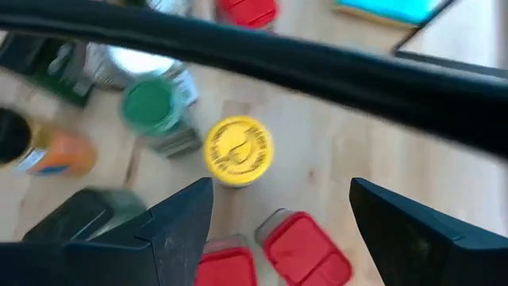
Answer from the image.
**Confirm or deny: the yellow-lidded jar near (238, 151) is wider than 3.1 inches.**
nope

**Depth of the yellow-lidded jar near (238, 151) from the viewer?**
From where the picture was taken, the yellow-lidded jar near (238, 151) is about 7.0 inches away.

